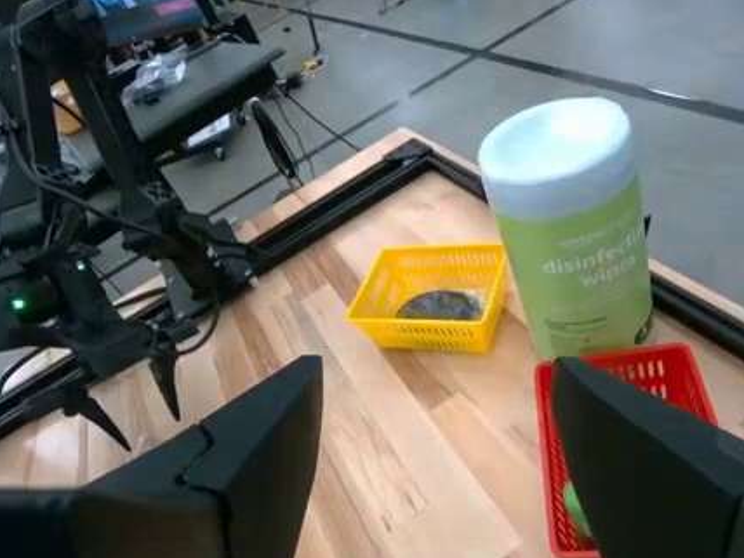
The red basket at pixel (656,367) would end up on which side, right or left, if the picture were turned through 360°?
right
Imagine wiping the image blank with a sideways stroke beginning at the left border. Does the red basket at pixel (656,367) vanish ahead of the centre point?
no
